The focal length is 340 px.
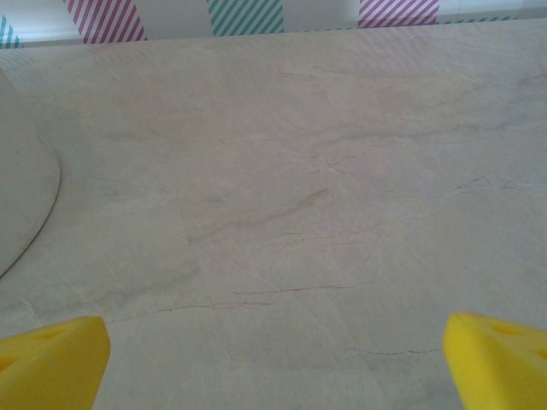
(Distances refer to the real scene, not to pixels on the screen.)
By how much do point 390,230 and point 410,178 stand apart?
46 millimetres

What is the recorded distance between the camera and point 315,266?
0.609 feet

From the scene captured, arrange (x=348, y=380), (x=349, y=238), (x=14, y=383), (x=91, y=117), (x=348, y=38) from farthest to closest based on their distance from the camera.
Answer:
(x=348, y=38)
(x=91, y=117)
(x=349, y=238)
(x=348, y=380)
(x=14, y=383)

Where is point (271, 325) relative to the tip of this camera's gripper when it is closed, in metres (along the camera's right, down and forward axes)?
(-0.001, 0.024, 0.074)

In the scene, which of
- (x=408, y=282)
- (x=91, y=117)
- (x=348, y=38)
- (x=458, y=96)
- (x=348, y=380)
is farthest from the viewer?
(x=348, y=38)

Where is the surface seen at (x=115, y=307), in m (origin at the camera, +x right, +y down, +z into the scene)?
(-0.083, 0.055, 0.181)

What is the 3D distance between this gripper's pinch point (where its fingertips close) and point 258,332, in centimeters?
7.8

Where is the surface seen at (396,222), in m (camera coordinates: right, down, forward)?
(0.075, 0.010, 0.199)

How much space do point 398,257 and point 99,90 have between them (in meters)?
0.323

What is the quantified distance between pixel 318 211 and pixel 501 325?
5.29 inches

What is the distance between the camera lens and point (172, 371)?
157mm

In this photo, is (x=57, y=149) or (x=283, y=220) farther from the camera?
(x=57, y=149)

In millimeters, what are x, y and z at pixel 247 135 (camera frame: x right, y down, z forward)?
(-18, -56, 267)

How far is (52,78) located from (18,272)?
25.9 cm

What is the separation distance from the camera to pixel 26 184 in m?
0.209

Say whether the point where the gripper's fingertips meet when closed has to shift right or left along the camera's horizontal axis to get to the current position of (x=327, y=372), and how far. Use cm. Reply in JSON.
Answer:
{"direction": "right", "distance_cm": 2.5}

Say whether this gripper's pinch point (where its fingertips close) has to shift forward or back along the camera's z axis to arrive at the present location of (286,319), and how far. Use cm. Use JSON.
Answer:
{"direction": "forward", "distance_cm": 7.5}

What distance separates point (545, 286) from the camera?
0.544 ft

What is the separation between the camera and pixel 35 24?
42.2cm

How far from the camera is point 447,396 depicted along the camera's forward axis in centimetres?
14.0

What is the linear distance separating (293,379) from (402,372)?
4.8 cm

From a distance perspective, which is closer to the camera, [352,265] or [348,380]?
[348,380]

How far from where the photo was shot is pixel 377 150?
0.241 meters

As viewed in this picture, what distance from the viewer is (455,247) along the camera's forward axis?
18.5 centimetres

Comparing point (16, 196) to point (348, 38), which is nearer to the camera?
point (16, 196)

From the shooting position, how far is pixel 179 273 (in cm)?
19.1

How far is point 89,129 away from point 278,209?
19.5cm
